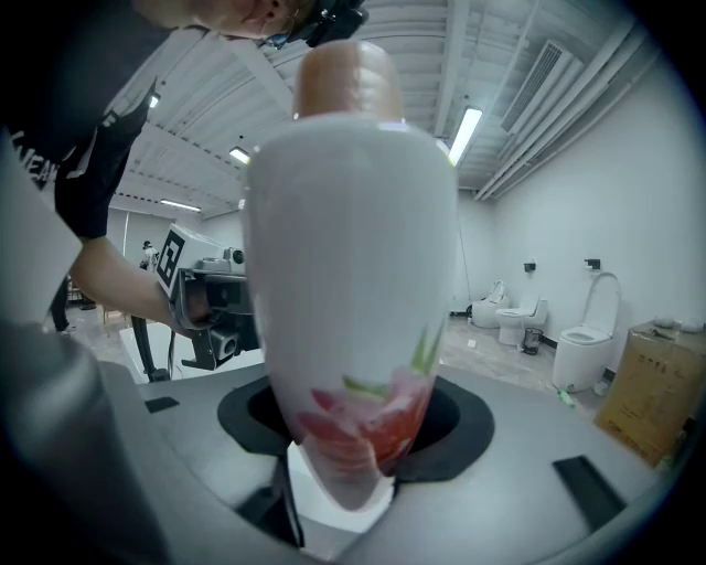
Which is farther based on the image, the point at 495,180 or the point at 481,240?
the point at 481,240

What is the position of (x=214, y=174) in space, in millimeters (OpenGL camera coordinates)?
(-3358, 2570, -2859)

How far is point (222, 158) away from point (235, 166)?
0.37 meters

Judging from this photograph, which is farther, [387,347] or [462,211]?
[462,211]

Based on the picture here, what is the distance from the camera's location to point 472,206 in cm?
316.2

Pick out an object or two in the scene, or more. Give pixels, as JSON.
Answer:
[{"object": "bottle", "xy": [353, 277]}]

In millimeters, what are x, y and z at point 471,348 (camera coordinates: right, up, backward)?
(1600, -907, -1919)

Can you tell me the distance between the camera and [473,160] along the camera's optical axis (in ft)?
7.57

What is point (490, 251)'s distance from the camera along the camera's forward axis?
309.4cm

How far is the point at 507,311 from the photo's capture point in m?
1.89

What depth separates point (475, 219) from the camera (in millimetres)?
3160

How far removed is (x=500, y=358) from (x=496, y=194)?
3.35 meters

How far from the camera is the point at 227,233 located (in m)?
4.96

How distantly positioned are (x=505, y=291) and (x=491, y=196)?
2.22 metres

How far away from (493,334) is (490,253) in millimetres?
1913

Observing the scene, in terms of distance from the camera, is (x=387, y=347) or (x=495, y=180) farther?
(x=495, y=180)

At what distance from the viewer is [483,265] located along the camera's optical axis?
10.350 ft

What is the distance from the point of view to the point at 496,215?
2.92 meters
